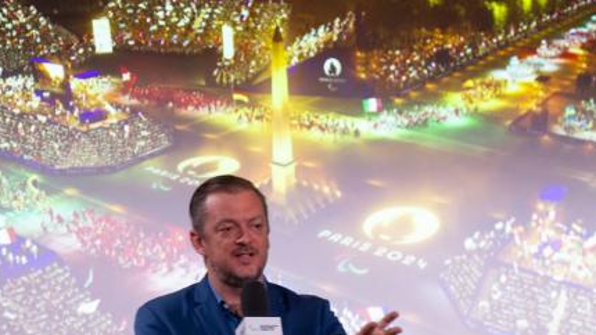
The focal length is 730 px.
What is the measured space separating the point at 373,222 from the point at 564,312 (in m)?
2.24

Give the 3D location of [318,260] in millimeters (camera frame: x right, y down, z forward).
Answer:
(225, 1014, 7981)

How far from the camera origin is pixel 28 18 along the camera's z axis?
8.78 meters

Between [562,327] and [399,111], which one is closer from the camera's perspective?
[562,327]

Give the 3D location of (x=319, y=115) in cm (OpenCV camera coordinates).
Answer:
(27, -64, 897)

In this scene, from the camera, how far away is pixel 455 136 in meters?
8.77

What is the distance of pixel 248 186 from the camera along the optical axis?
192 centimetres

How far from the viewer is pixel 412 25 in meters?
9.69

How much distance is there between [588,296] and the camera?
7.58m

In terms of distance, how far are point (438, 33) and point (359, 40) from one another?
1121 mm

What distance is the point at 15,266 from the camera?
8.17 m

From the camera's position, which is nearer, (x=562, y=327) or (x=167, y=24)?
(x=562, y=327)

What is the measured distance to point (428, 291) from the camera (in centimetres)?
773

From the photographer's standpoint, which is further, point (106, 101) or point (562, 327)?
point (106, 101)

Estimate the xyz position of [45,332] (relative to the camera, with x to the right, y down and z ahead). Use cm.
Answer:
(-260, 171, 780)

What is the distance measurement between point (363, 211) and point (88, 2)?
4.16 metres

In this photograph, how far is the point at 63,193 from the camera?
27.8 ft

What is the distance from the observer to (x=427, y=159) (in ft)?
28.1

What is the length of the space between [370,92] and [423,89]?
68cm

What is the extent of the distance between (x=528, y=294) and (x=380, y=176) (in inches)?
82.7

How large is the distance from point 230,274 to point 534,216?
22.0 feet
